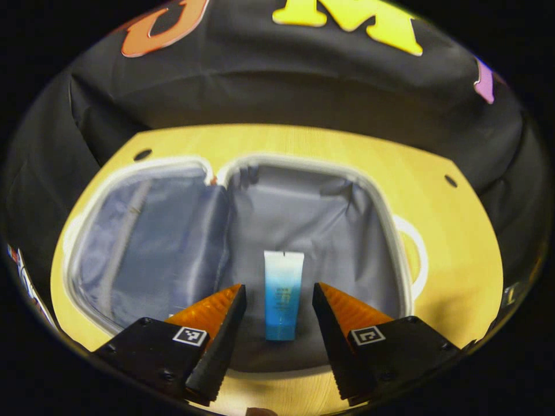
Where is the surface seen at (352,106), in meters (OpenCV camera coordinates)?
(0.182, -0.283, 0.357)

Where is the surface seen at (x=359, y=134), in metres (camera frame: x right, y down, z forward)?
(0.226, -0.232, 0.437)

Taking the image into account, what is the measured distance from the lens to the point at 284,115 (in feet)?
1.32

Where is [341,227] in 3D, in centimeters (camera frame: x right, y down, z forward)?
(9.2, 3.2, 24.9)

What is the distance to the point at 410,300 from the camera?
0.12 m

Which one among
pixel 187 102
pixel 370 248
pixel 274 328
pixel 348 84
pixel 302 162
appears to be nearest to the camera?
pixel 274 328

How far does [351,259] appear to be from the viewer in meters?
0.22

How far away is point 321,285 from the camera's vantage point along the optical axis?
135 mm

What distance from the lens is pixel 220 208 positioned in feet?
0.65

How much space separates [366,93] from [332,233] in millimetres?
381

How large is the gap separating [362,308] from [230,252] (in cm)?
16.4

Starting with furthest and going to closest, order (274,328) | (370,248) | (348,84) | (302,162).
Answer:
1. (348,84)
2. (302,162)
3. (370,248)
4. (274,328)

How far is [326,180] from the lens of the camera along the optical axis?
25.7 cm

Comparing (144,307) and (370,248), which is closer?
(144,307)

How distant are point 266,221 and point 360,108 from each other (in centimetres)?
38.8

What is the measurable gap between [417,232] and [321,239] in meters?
0.20

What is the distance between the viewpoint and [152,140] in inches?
15.95

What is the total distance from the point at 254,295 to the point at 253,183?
17.8cm

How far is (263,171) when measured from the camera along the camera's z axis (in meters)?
0.26

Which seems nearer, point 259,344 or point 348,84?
point 259,344

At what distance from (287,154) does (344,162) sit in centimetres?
12.5

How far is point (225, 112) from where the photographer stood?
15.58 inches
